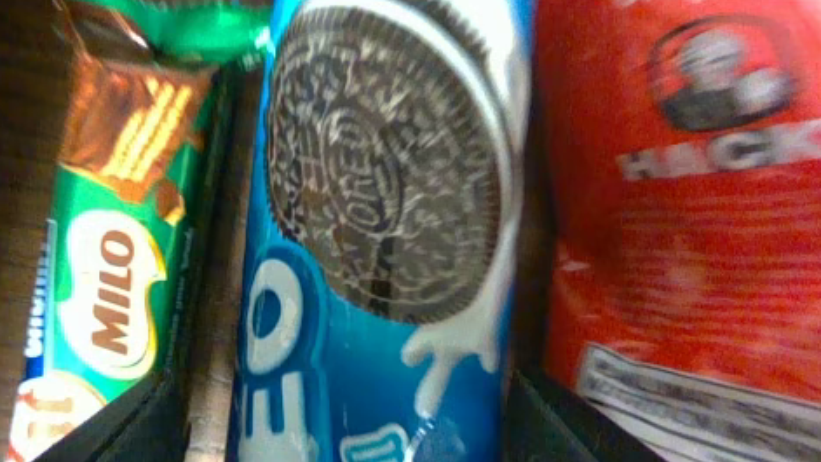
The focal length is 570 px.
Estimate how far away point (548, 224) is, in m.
0.120
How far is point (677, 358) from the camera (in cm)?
8.4
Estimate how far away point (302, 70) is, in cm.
8.0
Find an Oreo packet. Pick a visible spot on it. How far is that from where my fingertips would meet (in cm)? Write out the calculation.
Where the fingertips would meet: pixel (336, 412), depth ≈ 9.5 cm
Oreo packet: pixel (396, 110), depth ≈ 7.6 cm
Ahead = object depth - fingertip depth = 7.6 - 9.5 = -1.9 cm
Right of the fingertips ≈ 0.8 cm
Down from the fingertips ≈ -4.7 cm
Distance = √(ahead² + right² + down²) = √((-1.9)² + 0.8² + (-4.7)²) = 5.1 cm
